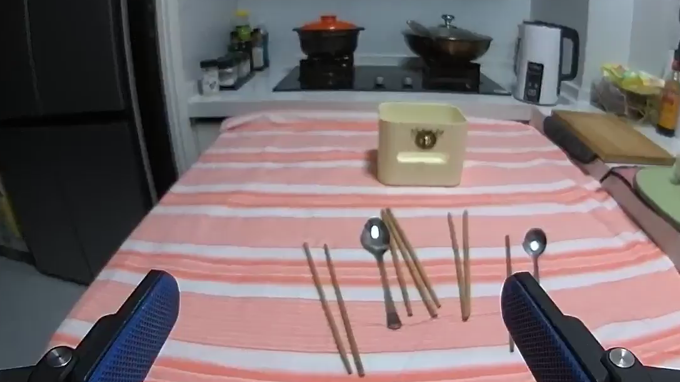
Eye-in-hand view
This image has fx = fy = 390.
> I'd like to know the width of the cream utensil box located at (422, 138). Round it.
0.16m
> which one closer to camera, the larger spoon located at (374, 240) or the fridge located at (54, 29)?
the larger spoon
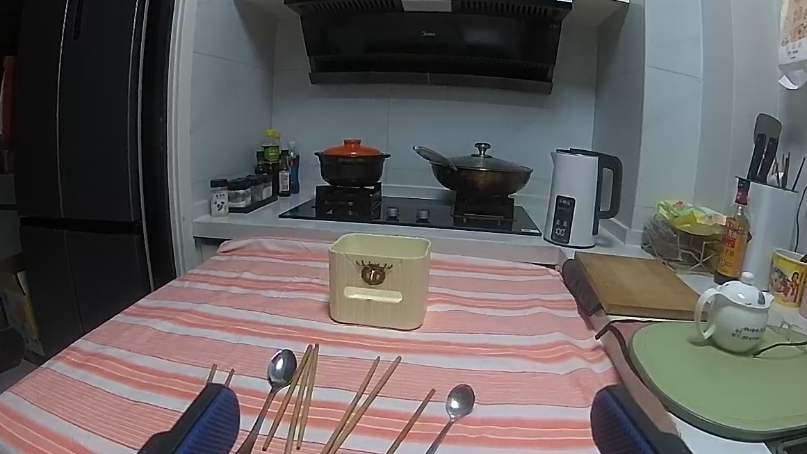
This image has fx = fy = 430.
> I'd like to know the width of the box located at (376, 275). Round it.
0.16m
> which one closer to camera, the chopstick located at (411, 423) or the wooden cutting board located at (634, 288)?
the chopstick
